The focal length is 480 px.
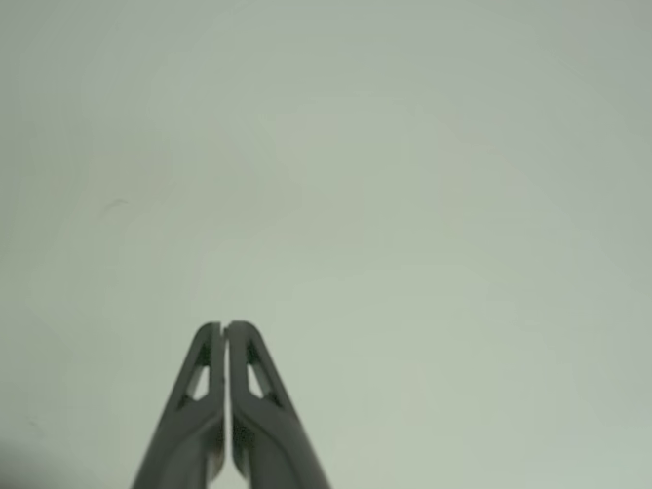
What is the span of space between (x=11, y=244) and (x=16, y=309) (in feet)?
0.321

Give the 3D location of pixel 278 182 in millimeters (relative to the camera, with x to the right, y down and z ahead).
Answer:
(-57, -72, 568)

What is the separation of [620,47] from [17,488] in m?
1.033

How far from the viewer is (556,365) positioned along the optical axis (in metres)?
0.742

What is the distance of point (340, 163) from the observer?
57.5 centimetres

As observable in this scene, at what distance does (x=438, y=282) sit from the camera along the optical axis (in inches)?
26.06

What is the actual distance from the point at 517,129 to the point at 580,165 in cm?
9.3

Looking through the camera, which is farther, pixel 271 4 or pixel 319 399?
pixel 319 399

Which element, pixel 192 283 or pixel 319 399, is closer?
pixel 192 283

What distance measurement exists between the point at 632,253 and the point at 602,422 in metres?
0.285

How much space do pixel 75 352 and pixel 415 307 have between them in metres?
0.473

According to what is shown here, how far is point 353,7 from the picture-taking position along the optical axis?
1.693 feet

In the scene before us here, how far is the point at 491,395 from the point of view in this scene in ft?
2.462

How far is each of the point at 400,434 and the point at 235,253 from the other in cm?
40.2

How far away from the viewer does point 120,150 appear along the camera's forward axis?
516 millimetres

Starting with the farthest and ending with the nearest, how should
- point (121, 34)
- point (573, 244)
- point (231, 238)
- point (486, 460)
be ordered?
point (486, 460), point (573, 244), point (231, 238), point (121, 34)

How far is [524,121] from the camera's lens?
0.597 metres

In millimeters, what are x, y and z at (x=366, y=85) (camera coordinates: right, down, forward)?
(39, -168, 548)

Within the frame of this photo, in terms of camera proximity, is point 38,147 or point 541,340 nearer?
point 38,147

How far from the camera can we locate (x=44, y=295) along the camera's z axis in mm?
562

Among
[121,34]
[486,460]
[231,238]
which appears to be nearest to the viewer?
[121,34]

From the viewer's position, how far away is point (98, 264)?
0.561 meters

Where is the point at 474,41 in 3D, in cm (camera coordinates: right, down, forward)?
(14.6, -20.6, 55.4)
